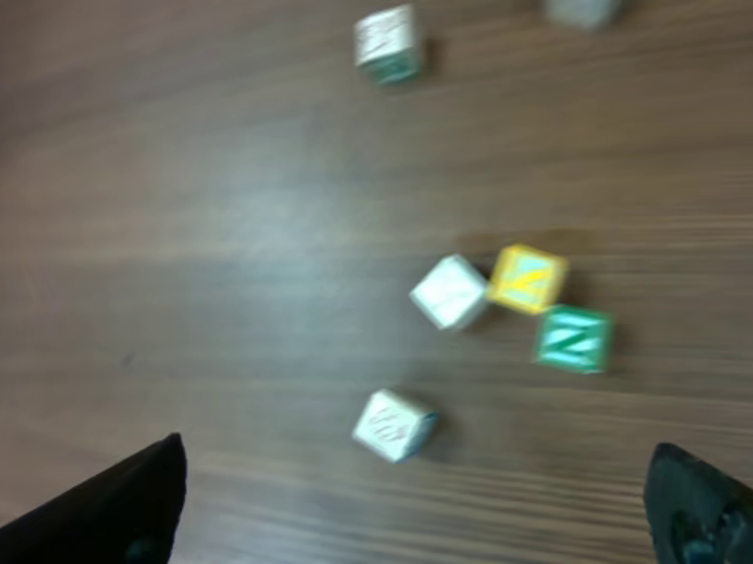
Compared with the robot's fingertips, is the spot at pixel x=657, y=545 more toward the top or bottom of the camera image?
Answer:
bottom
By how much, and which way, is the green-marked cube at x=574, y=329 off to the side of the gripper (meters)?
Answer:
0.079m to the right
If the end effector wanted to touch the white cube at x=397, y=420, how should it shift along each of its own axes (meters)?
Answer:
0.011m to the left, 0.114m down, 0.150m forward
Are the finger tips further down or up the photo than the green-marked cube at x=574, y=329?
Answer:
down
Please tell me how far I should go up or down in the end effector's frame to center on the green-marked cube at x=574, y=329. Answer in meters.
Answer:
0.057m down
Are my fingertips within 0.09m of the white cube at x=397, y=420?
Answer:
no
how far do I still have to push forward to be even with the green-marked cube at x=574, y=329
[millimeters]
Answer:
151mm
